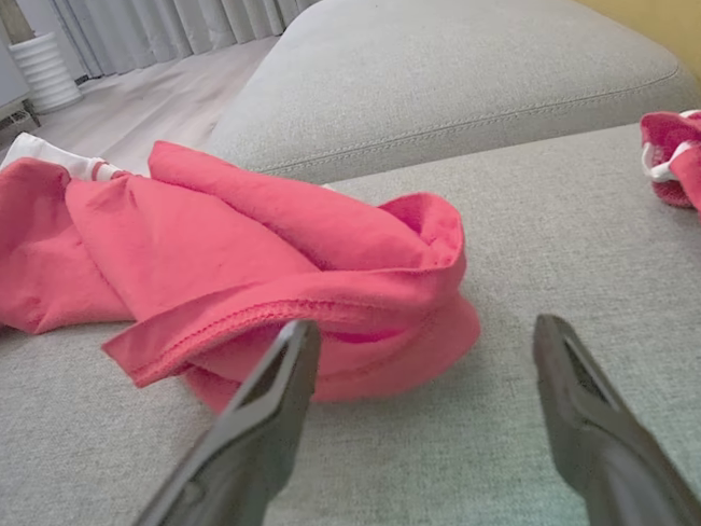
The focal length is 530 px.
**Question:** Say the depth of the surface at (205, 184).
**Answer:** about 0.226 m

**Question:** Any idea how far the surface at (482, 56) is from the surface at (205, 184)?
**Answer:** about 0.450 m

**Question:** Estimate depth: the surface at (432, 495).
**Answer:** about 0.140 m

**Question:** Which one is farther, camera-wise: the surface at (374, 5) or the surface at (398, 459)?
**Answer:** the surface at (374, 5)

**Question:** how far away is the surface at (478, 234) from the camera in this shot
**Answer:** about 0.242 m

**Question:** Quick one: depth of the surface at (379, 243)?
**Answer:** about 0.165 m

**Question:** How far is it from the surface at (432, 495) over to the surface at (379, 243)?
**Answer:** about 0.075 m

